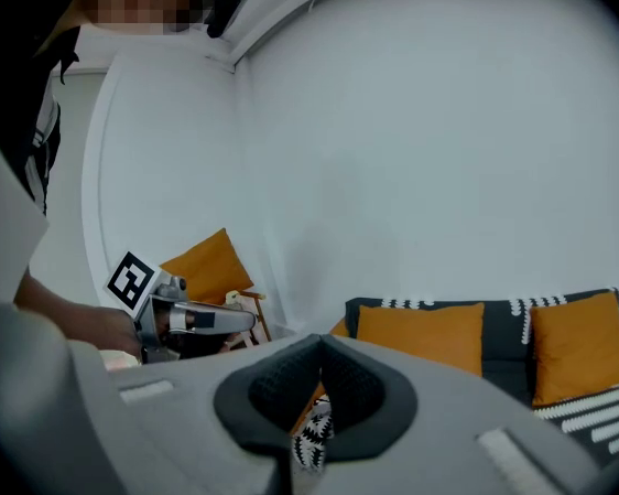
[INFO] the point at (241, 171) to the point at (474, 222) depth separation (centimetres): 69.6
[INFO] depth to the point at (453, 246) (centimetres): 55.4
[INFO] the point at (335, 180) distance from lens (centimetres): 83.9
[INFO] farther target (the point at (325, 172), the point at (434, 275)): point at (325, 172)
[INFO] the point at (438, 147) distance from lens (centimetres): 51.4
